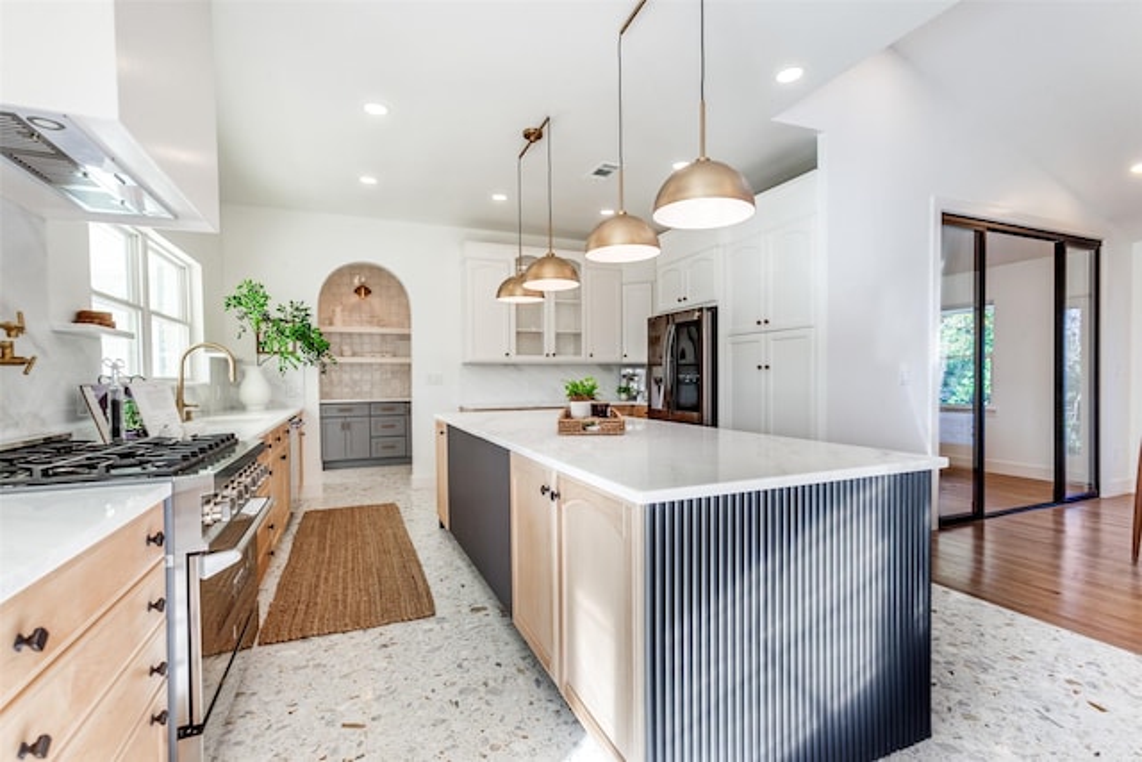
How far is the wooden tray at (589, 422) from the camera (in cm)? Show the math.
Endpoints: (557, 420), (625, 420)
Physical size: about 31.0 cm
Size in pixels = 625 - 557 = 68 px
Focal length: about 510 px
Distance from the camera = focal length * physical size / size in pixels = 510 * 31.0 / 68 = 232.5 cm
